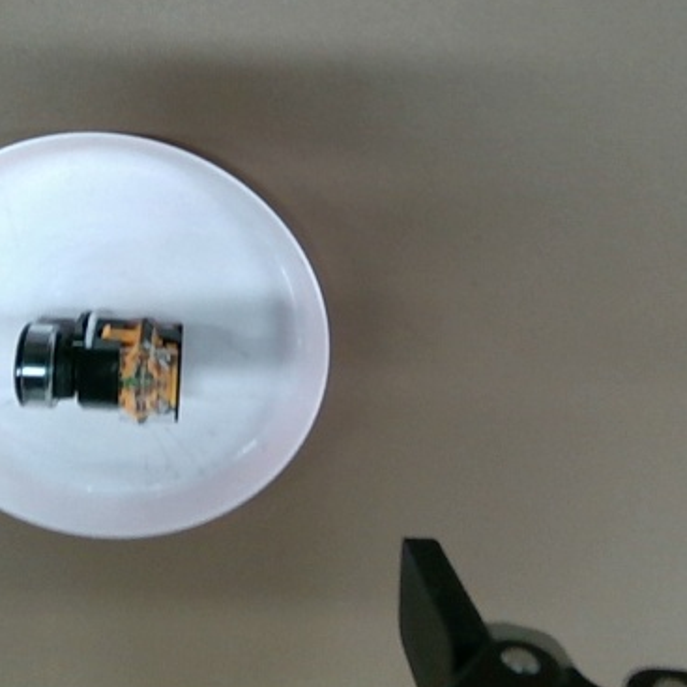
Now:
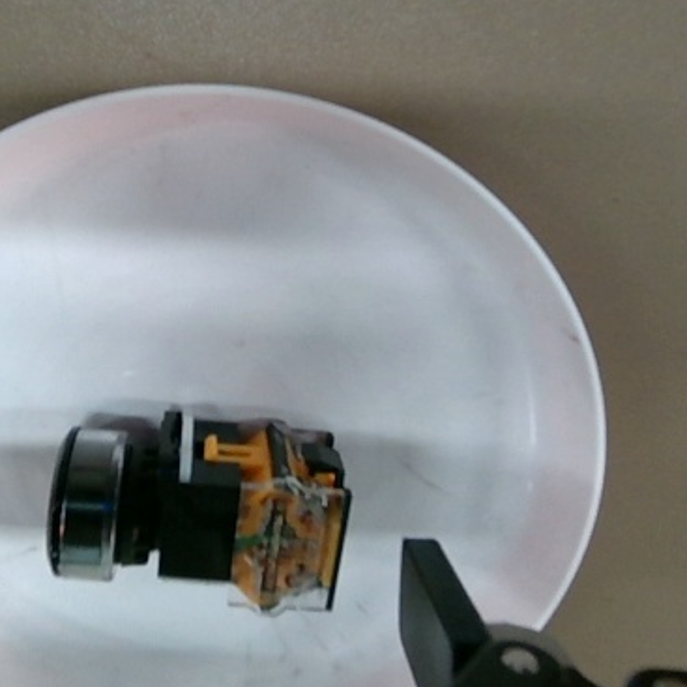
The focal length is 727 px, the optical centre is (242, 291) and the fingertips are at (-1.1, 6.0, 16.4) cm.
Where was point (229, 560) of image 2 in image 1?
[117, 392]
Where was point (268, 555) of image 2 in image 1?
[139, 389]
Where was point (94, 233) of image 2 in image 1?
[34, 212]
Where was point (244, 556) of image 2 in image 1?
[125, 390]
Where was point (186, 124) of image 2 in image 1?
[84, 153]
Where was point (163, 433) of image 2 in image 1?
[78, 324]
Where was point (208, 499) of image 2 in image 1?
[102, 359]
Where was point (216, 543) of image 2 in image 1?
[109, 384]
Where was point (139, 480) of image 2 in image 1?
[64, 350]
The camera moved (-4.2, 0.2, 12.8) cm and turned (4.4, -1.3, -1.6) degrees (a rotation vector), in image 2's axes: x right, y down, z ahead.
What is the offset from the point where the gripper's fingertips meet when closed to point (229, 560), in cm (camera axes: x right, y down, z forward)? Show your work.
In image 1: (117, 392)
Lens distortion: small
Corrected for the turn = (117, 392) rotated by (-4.4, 1.3, 1.6) degrees = (129, 446)
Disparity in y = 446 - 560 = -114 px
Pixels from centre = 446 - 291 = 155 px
Depth = (focal length * move down - pixels from centre * move ahead) / disparity = (727 * 0.2 - 155 * 12.8) / (-114) = (145.4 - 1984) / (-114) = -1838.6 / (-114) = 16.1 cm
Right of the camera = (x - centre x) * depth / focal length = (229 - 242) * 16.1 / 727 = -0.3 cm
Down from the camera = (y - centre y) * depth / focal length = (560 - 291) * 16.1 / 727 = 6.0 cm
From the fingertips = (right, down, depth) - fingertips = (-0.3, 6.0, 16.1) - (-1.1, 6.0, 16.4) = (0.8, 0.0, -0.3) cm
Between the fingers? yes
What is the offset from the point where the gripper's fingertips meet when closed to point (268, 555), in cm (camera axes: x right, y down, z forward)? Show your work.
In image 1: (139, 389)
Lens distortion: small
Corrected for the turn = (139, 389) rotated by (-4.4, 1.3, 1.6) degrees = (151, 443)
Disparity in x = 151 - 268 = -117 px
Pixels from centre = 151 - 242 = -91 px
Depth = (focal length * move right - pixels from centre * move ahead) / disparity = (727 * (-4.2) - (-91) * 12.8) / (-117) = (-3053.4 - (-1164.8)) / (-117) = -1888.6 / (-117) = 16.1 cm
Right of the camera = (x - centre x) * depth / focal length = (268 - 242) * 16.1 / 727 = 0.6 cm
Down from the camera = (y - centre y) * depth / focal length = (555 - 291) * 16.1 / 727 = 5.8 cm
From the fingertips = (right, down, depth) - fingertips = (0.6, 5.8, 16.1) - (-1.1, 6.0, 16.4) = (1.7, -0.2, -0.3) cm
Between the fingers? yes
